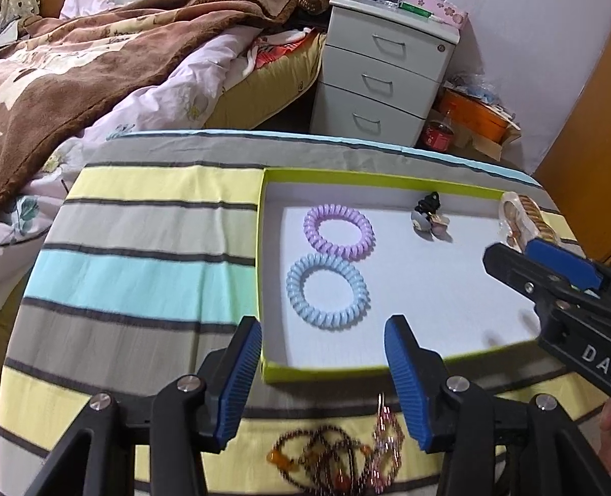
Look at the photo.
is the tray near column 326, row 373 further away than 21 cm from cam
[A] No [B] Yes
[A] No
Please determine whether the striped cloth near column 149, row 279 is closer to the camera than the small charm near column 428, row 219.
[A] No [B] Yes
[B] Yes
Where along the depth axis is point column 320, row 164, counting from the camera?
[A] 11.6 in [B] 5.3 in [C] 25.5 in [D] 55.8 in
[A] 11.6 in
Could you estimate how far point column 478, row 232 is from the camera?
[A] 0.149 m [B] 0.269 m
[B] 0.269 m
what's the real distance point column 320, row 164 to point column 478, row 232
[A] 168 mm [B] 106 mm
[A] 168 mm
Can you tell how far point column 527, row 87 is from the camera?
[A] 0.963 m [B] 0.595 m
[A] 0.963 m
